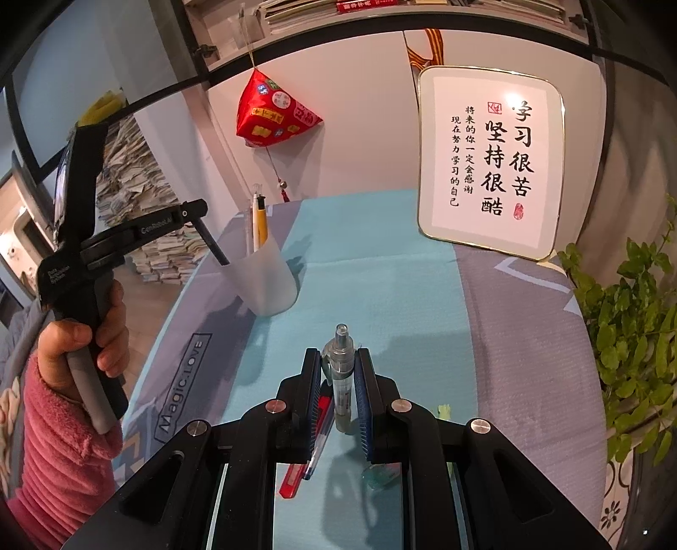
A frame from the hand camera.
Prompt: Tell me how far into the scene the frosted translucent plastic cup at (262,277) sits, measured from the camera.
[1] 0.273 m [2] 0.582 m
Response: 1

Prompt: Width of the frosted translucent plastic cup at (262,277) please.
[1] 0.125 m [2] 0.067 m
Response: 2

